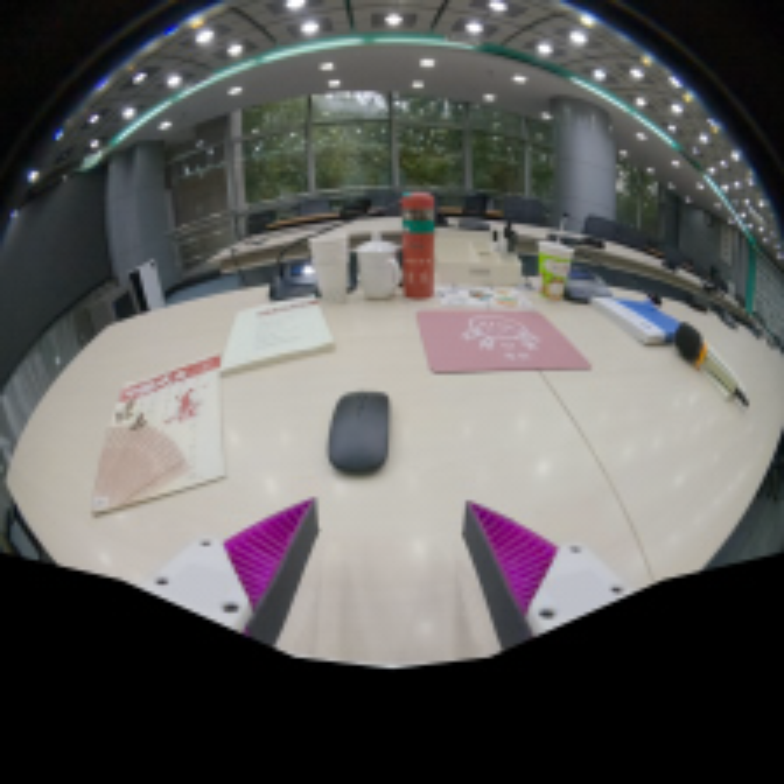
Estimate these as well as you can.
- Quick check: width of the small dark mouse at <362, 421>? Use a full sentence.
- The small dark mouse at <362, 421> measures 5.3 cm across.
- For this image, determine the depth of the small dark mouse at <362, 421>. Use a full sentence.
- The z-distance from the camera to the small dark mouse at <362, 421> is 29.4 cm.
